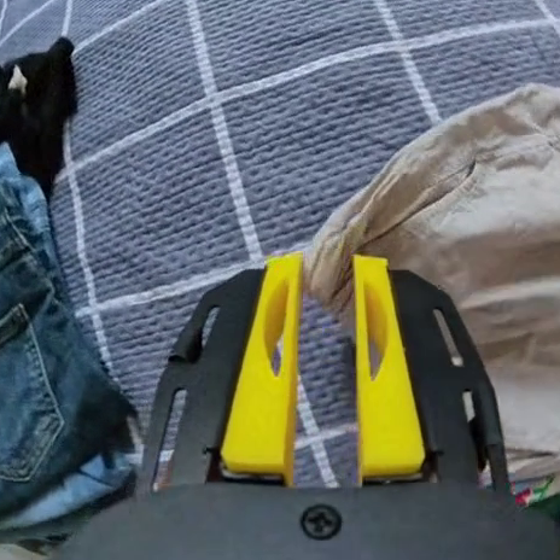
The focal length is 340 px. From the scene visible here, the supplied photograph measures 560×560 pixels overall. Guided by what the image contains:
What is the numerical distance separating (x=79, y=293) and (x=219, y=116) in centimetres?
22.1

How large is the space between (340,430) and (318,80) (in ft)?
0.965

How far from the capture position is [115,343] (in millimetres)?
305

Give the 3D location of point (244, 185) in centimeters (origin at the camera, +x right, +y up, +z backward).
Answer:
(-3.0, 7.7, -27.4)

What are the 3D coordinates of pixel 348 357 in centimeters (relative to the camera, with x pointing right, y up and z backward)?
(5.2, -6.1, -25.7)

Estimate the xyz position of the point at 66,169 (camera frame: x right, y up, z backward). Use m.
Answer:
(-0.233, 0.113, -0.319)

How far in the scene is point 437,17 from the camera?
0.236 metres

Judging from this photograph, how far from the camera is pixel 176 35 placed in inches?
11.08

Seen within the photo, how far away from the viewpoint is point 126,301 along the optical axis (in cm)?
30.3

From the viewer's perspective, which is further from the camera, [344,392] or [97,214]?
[97,214]

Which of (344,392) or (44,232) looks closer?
(344,392)

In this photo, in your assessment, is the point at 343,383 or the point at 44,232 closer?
the point at 343,383

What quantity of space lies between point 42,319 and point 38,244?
0.077 meters

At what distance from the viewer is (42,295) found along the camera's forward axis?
27.9cm

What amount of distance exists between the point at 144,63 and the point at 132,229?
0.562 feet

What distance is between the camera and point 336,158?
26.0 cm

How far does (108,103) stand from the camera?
0.305 m

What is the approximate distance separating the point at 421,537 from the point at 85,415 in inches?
12.07

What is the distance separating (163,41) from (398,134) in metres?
0.252

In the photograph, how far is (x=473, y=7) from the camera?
22.7 centimetres

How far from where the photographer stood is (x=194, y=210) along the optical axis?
0.932 feet
